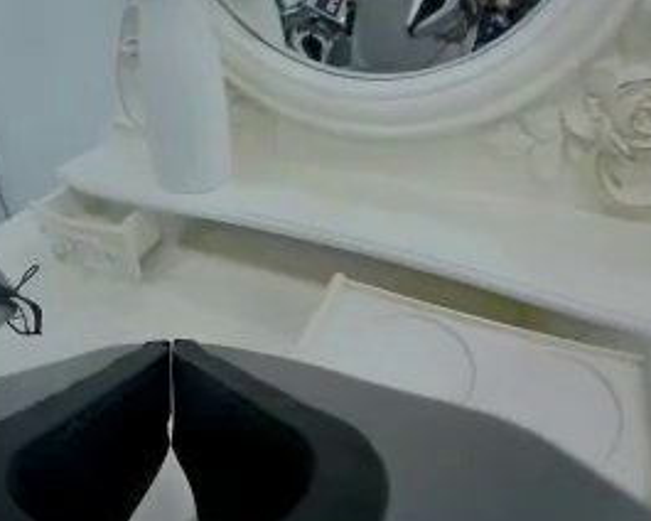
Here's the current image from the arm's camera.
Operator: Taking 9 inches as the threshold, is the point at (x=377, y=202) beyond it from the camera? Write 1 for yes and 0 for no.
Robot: 1
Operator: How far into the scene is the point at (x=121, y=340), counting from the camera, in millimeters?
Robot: 326 millimeters.
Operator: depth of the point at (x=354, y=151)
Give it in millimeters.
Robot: 385 millimeters.
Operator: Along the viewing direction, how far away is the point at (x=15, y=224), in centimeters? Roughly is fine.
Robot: 44 centimeters.
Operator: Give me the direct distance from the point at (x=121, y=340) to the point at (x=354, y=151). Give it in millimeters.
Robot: 299 millimeters.
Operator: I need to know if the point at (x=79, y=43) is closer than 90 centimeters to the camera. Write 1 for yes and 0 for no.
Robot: 1
